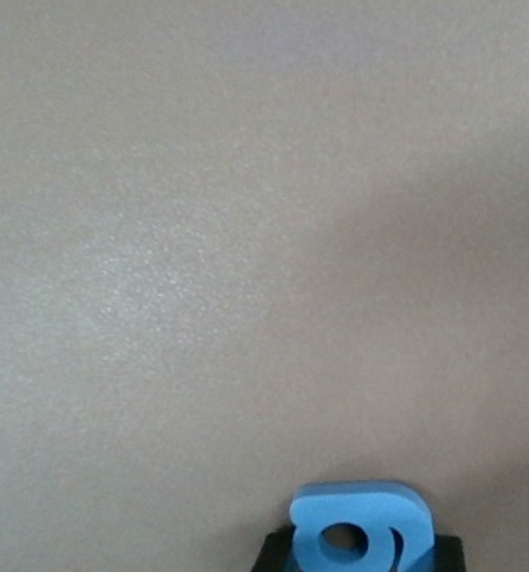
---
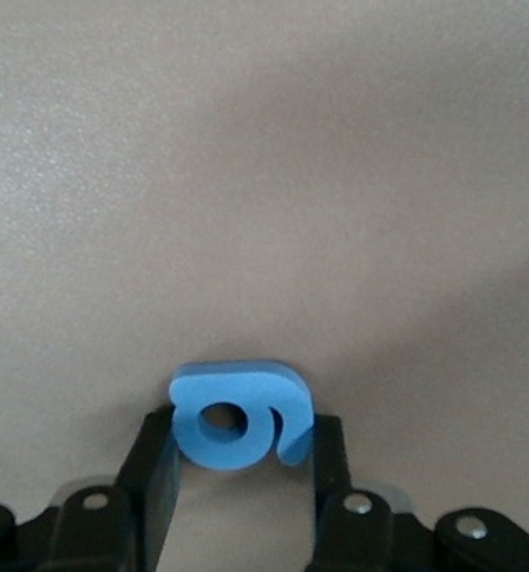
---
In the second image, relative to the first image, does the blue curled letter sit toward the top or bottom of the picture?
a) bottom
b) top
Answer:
b
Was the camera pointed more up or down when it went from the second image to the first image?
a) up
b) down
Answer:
a
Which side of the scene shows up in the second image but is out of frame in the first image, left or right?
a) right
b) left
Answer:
a
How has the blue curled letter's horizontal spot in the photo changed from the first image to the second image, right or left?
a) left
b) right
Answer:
a
